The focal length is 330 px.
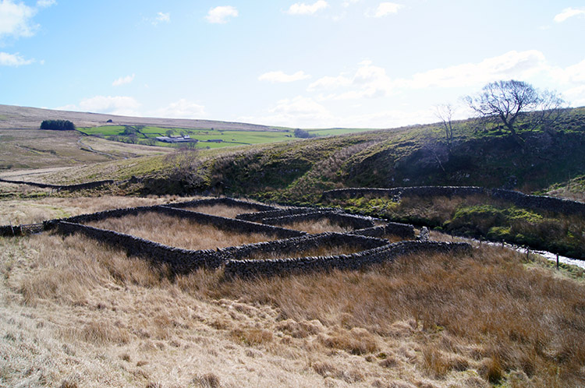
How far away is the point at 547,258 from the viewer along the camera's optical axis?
57.0 feet

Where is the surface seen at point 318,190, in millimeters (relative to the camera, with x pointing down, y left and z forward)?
(-431, -3209, 41031)

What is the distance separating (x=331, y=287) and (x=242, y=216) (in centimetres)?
1505

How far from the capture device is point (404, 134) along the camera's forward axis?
5412 centimetres

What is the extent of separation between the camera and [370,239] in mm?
17375

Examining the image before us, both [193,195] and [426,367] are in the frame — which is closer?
[426,367]

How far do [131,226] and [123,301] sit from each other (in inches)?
552

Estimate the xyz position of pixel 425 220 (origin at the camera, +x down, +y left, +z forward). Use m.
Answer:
(2.15, -10.62, 26.67)

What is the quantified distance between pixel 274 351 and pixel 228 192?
40.0 meters

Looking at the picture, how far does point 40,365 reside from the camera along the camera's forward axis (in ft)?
20.2

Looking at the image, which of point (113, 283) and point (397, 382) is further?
point (113, 283)

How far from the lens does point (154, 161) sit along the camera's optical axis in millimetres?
64000

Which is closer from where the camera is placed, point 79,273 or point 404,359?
point 404,359

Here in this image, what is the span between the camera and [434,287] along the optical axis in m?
11.7

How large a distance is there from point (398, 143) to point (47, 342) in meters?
46.7

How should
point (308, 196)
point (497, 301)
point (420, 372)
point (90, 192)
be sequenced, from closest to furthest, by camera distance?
point (420, 372), point (497, 301), point (308, 196), point (90, 192)

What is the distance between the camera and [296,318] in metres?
10.1

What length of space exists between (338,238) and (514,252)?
8827mm

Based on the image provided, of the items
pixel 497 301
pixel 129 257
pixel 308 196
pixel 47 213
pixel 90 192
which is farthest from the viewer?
pixel 90 192

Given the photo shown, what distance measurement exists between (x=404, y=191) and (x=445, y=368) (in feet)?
86.6

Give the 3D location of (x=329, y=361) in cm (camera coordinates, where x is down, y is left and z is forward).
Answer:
(383, -85, 765)

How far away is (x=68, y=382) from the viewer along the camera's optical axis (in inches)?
227

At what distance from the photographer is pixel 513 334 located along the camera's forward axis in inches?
333
